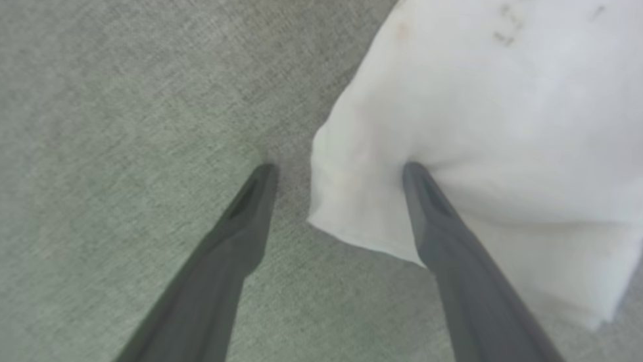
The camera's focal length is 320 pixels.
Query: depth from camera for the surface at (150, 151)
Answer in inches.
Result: The depth is 4.0 inches.
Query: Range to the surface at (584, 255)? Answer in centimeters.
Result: About 10.0 centimeters from the camera.
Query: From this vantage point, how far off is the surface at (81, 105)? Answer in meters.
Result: I'd estimate 0.100 meters.
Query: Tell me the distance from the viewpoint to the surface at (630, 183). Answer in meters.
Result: Close to 0.092 meters.
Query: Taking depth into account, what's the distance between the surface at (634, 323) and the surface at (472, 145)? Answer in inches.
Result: It's about 3.9 inches.
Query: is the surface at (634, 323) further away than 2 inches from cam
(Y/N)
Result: Y
